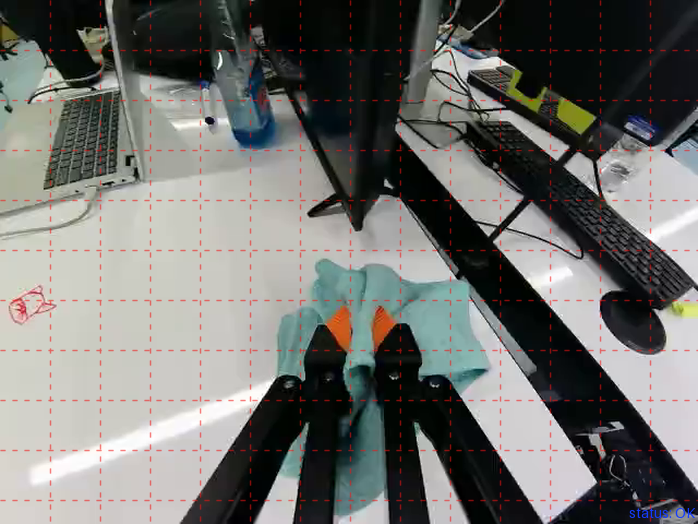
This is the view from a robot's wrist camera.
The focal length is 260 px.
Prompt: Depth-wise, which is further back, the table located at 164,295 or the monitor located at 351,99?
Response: The table.

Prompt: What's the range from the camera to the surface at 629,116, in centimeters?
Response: 32.2 centimeters.

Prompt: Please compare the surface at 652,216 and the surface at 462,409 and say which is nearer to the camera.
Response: The surface at 462,409.

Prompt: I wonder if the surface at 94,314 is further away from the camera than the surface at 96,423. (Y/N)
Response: Y.

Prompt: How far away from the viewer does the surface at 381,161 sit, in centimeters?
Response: 28.1 centimeters.

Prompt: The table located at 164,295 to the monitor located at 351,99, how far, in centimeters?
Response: 30.1 centimeters.

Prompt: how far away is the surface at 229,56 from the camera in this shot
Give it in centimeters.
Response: 37.4 centimeters.

